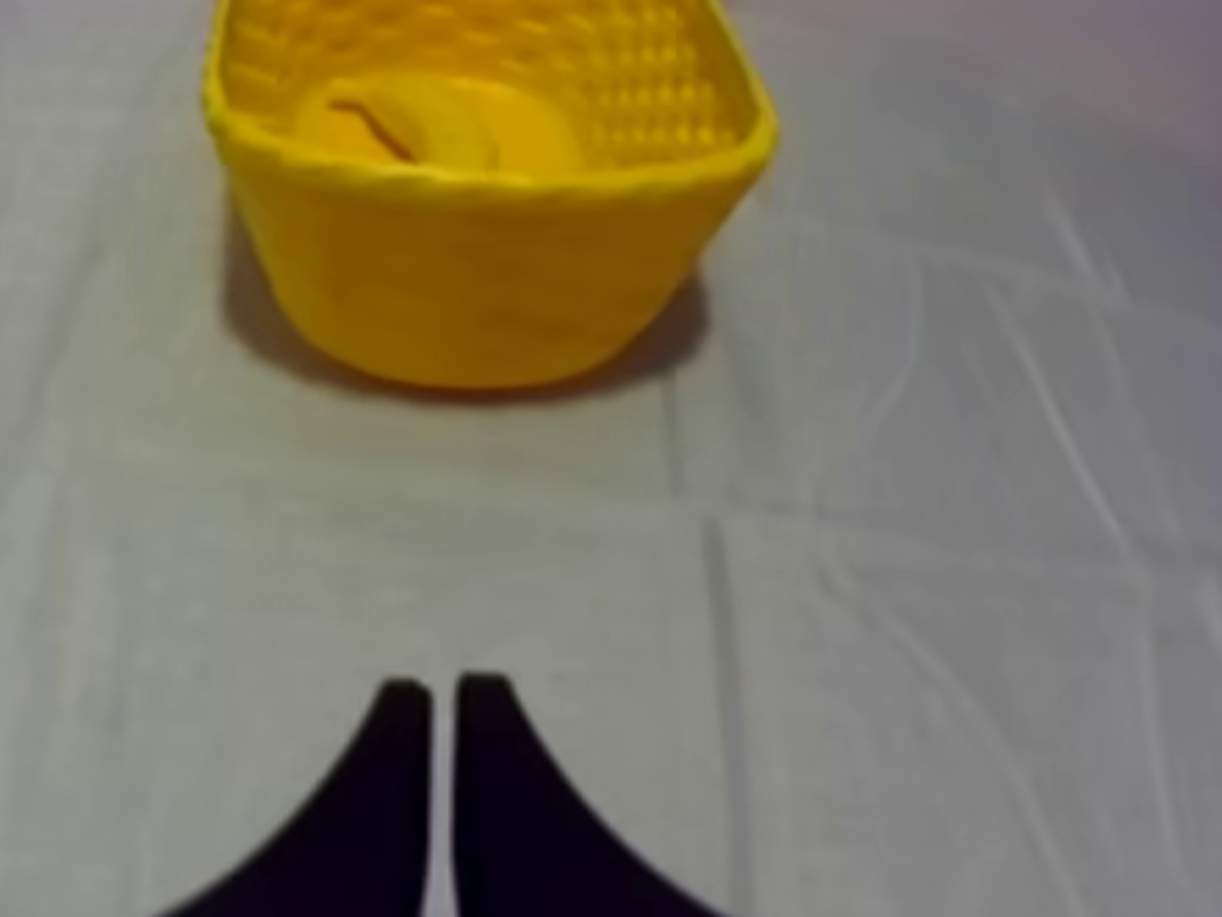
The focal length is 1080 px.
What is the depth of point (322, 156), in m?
0.27
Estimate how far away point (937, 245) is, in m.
0.47
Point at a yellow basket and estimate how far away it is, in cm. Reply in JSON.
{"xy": [483, 250], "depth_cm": 29.7}
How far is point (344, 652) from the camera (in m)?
0.31
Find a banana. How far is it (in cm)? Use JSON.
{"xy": [439, 120], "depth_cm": 44.6}
